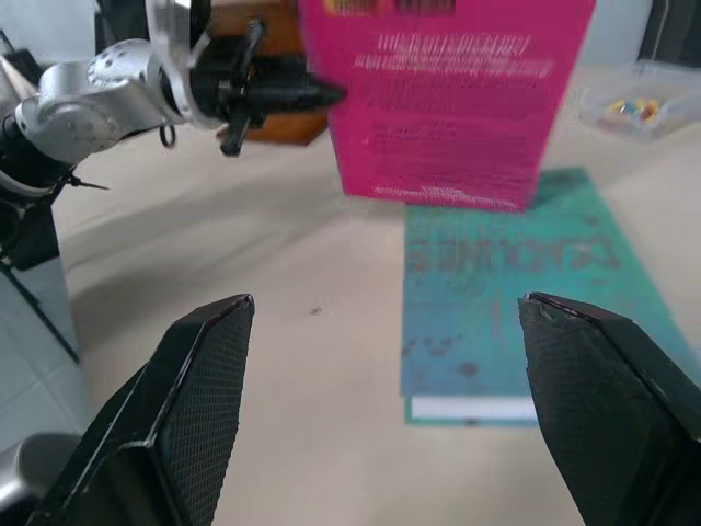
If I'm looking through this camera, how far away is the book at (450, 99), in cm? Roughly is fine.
30 cm
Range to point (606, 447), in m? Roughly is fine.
0.07 m
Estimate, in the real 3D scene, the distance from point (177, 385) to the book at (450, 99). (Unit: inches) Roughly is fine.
11 in
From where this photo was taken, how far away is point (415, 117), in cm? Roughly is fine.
32 cm
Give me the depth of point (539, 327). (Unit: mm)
90 mm
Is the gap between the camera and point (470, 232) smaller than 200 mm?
No
